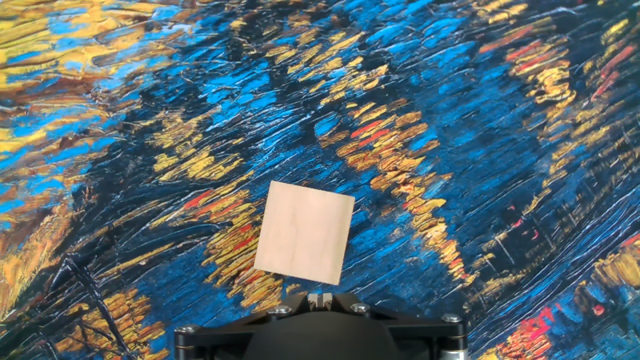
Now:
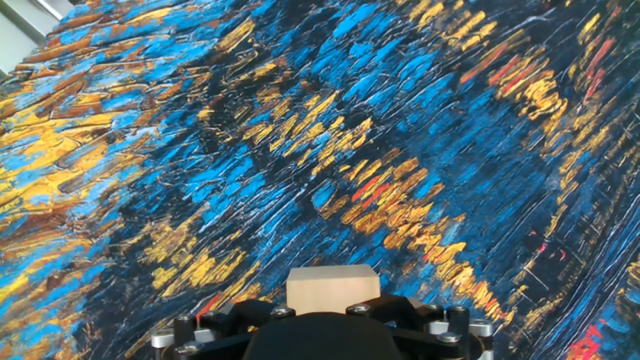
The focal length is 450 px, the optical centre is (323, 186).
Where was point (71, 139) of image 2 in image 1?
[114, 19]
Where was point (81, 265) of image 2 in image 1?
[94, 133]
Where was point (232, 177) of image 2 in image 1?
[247, 88]
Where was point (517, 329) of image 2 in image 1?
[475, 292]
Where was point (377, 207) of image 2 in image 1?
[372, 148]
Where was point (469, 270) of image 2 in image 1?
[443, 226]
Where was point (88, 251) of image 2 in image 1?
[104, 122]
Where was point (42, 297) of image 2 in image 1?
[54, 154]
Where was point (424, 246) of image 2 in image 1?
[407, 195]
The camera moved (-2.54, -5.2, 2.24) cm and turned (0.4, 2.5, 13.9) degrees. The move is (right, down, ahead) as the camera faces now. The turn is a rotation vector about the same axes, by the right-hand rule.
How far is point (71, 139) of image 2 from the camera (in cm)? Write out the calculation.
Match in image 1: (114, 19)
Lens distortion: small
Corrected for the turn = (114, 19) rotated by (-0.4, -2.5, -13.9) degrees = (56, 77)
Parallax in y = 77 - 139 = -62 px
Pixels from centre = 77 - 186 = -109 px
Depth = (focal length * move down - pixels from centre * move ahead) / parallax = (450 * (-5.2) - (-109) * 2.24) / (-62) = (-2340 - (-244.16)) / (-62) = -2095.84 / (-62) = 33.8 cm
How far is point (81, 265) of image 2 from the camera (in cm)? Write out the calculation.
Match in image 1: (94, 133)
Lens distortion: small
Corrected for the turn = (94, 133) rotated by (-0.4, -2.5, -13.9) degrees = (63, 195)
Parallax in y = 195 - 265 = -70 px
Pixels from centre = 195 - 186 = 9 px
Depth = (focal length * move down - pixels from centre * move ahead) / parallax = (450 * (-5.2) - 9 * 2.24) / (-70) = (-2340 - 20.16) / (-70) = -2360.16 / (-70) = 33.7 cm
